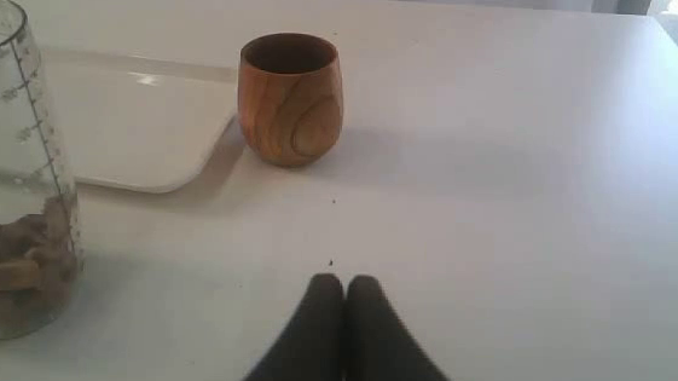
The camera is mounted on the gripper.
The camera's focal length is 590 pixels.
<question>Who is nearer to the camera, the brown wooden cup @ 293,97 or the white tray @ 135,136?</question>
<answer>the brown wooden cup</answer>
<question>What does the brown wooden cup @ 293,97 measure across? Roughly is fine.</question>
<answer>0.07 m</answer>
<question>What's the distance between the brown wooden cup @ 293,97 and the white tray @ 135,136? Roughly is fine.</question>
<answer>0.14 m</answer>
